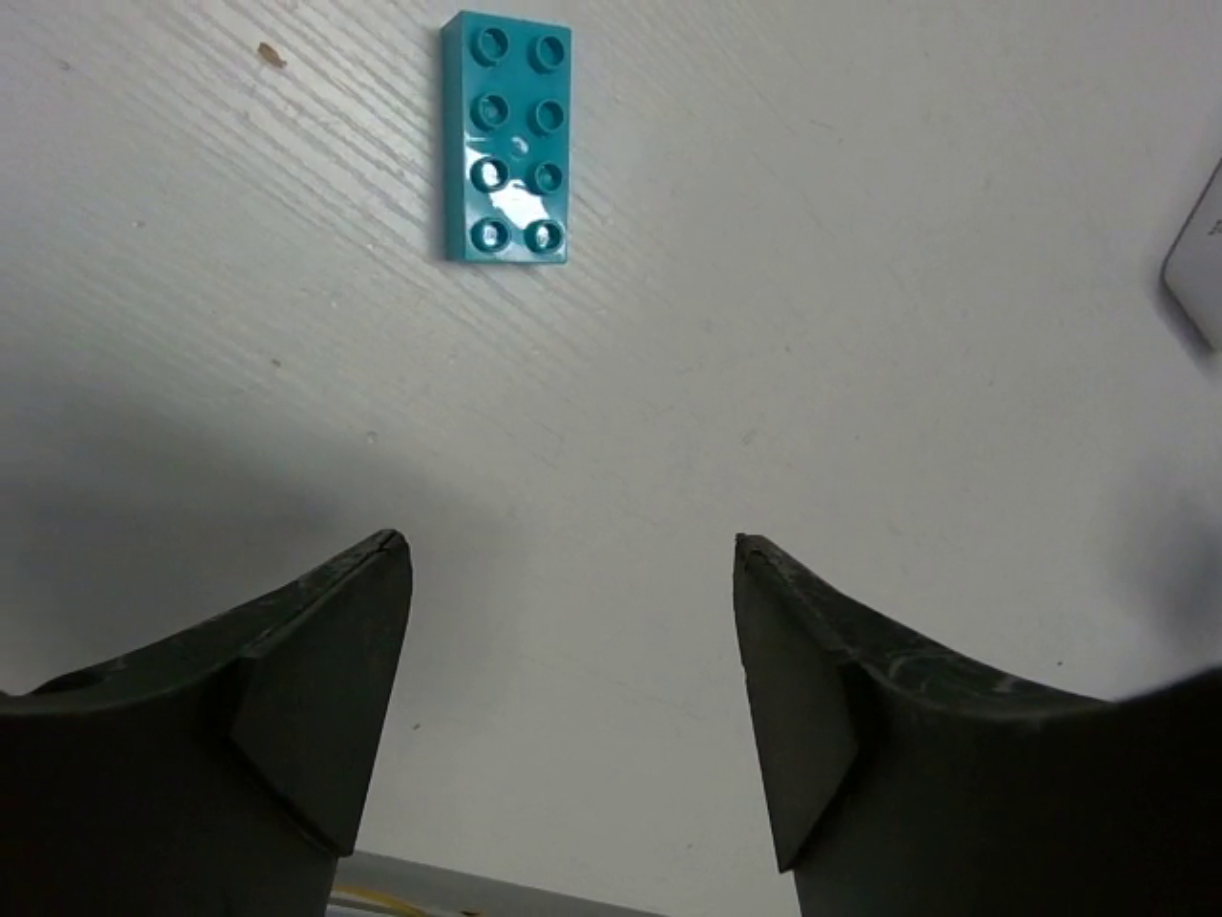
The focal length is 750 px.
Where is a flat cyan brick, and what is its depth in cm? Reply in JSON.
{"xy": [510, 138], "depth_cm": 20.4}
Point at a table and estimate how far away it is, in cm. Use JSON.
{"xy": [917, 344], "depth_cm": 32.0}
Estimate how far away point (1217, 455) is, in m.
0.460
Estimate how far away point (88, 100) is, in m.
0.178
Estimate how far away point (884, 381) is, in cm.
31.8
